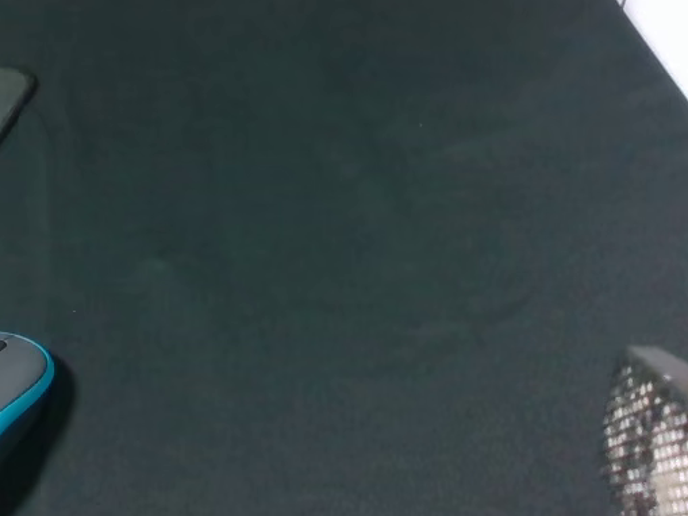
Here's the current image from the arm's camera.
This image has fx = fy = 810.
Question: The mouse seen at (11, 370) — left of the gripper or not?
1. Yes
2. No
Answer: 1. Yes

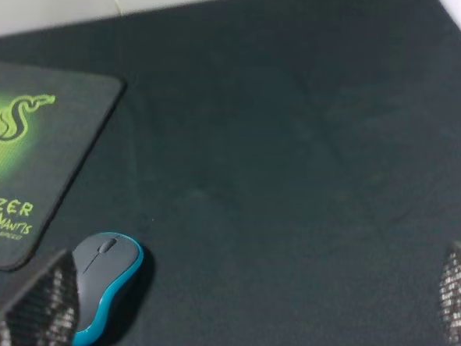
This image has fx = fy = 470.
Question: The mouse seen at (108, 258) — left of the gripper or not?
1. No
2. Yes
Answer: 2. Yes

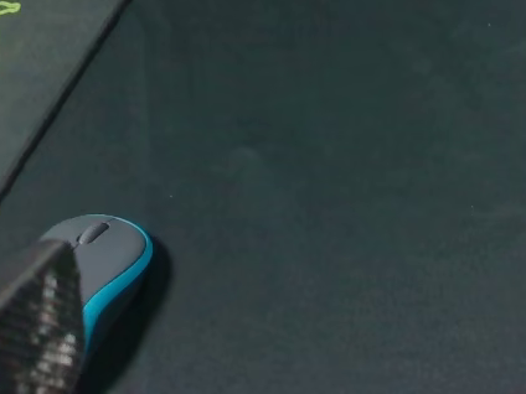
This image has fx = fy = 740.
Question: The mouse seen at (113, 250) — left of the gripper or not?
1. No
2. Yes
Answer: 2. Yes

